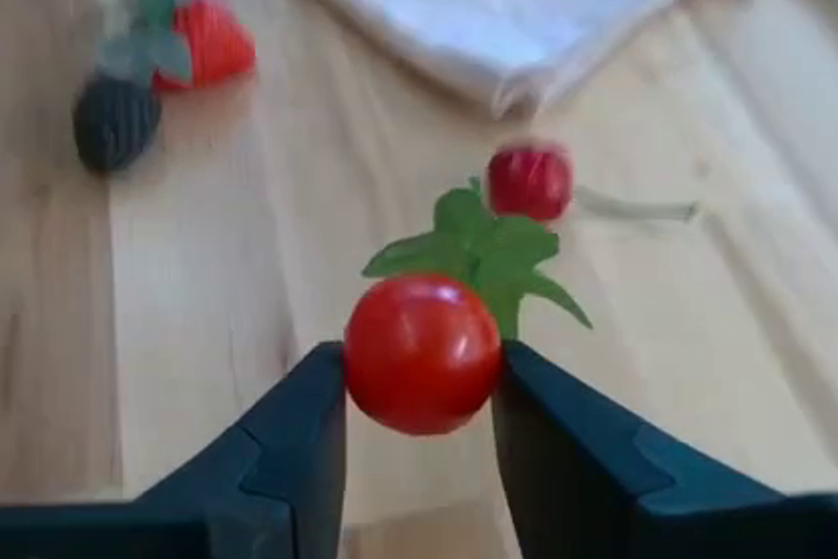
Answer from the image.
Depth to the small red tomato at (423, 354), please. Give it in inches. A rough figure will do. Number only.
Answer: 4
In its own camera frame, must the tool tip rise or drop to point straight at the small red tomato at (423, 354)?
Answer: up
